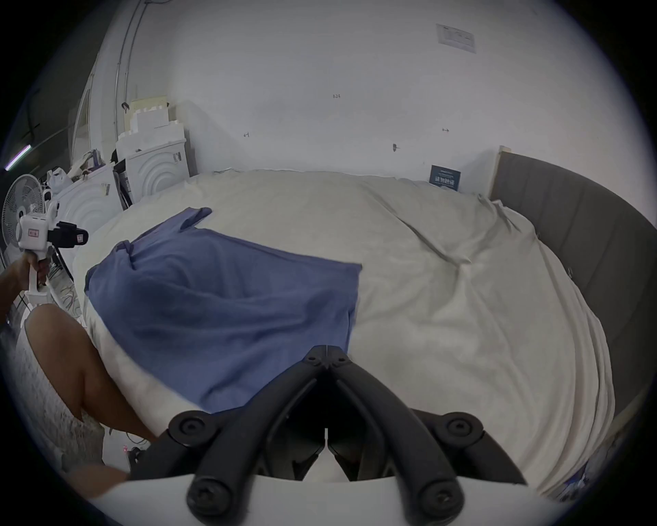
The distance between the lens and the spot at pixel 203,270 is 29.7 centimetres.
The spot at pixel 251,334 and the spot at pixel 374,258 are 23.4 centimetres apart.
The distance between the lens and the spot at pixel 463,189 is 88.7 centimetres.
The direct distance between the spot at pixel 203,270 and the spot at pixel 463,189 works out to 123.6 centimetres.
